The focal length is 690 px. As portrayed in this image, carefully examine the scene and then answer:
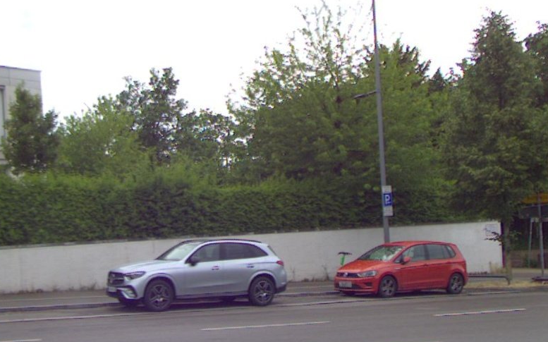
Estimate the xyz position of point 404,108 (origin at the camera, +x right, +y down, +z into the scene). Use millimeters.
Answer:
(4899, -2249, 28113)

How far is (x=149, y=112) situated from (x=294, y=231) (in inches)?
1416

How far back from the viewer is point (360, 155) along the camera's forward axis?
94.0ft

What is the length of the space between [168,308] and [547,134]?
14344 mm

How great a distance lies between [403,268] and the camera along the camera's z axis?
20488mm

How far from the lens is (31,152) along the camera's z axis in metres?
23.0

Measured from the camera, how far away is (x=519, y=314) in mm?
15298

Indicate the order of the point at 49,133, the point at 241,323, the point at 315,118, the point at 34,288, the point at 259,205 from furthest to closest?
the point at 315,118 → the point at 259,205 → the point at 49,133 → the point at 34,288 → the point at 241,323

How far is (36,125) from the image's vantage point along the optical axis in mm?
22737

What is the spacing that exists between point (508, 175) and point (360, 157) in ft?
20.9

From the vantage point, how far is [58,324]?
12.4 meters

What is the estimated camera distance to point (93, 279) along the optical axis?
21785 millimetres

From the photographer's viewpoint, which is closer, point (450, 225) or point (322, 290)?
point (322, 290)

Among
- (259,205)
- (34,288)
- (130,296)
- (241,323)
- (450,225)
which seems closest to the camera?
(241,323)

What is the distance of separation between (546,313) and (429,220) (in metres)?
15.4

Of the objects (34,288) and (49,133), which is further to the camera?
(49,133)

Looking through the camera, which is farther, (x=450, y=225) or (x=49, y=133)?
(x=450, y=225)

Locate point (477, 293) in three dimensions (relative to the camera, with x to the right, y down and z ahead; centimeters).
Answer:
(563, 334, 2019)

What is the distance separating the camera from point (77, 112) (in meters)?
47.4

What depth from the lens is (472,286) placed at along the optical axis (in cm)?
2222

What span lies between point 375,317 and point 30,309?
750cm

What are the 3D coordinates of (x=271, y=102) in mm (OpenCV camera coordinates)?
(-172, -2499, 27407)

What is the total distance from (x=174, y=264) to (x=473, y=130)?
1320 centimetres
